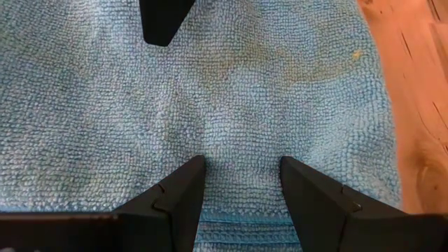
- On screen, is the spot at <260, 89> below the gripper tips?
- No.
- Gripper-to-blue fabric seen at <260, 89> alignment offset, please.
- 0.9 cm to the right, 3.3 cm up.
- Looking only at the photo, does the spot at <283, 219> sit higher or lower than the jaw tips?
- Lower.
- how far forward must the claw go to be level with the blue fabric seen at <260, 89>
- About 2.6 cm.
